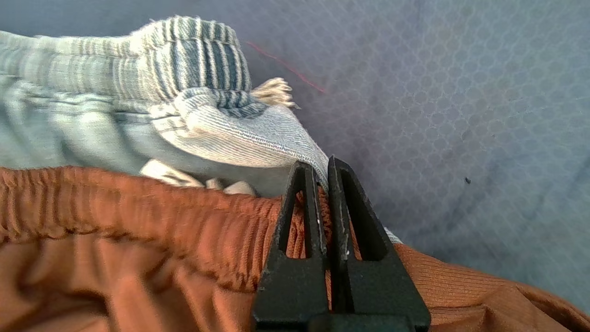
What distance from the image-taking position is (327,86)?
6.81 inches

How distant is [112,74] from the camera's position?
0.15m

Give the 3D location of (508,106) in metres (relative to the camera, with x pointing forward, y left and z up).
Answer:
(0.157, -0.113, 0.033)

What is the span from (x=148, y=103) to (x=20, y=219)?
0.09 meters

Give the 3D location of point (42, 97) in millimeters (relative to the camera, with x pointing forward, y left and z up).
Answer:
(153, 133, 36)

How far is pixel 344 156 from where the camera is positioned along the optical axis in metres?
0.17

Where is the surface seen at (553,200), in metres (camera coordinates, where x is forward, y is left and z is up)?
(0.150, -0.131, -0.017)

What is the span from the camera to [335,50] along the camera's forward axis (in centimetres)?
17.0

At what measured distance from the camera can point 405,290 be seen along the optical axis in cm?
7.4

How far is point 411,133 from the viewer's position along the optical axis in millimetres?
167

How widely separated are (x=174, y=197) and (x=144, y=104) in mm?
50

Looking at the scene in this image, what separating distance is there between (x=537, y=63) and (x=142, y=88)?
8.03 inches

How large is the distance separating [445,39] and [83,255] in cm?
22.3

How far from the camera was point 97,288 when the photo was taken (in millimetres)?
148

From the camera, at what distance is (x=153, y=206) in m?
0.14

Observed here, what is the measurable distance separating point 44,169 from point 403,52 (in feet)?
0.66

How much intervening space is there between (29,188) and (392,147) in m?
0.19

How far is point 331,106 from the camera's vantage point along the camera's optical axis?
6.83 inches
